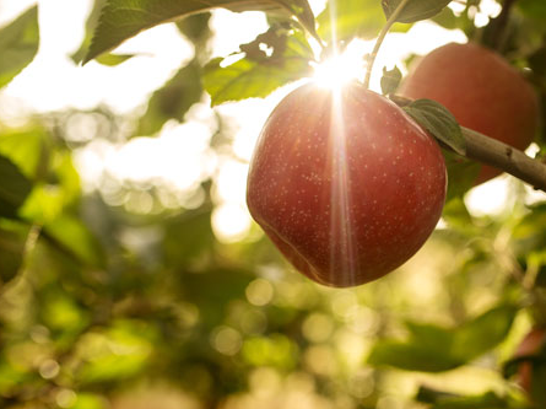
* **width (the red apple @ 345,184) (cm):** 7
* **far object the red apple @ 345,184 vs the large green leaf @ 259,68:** large green leaf
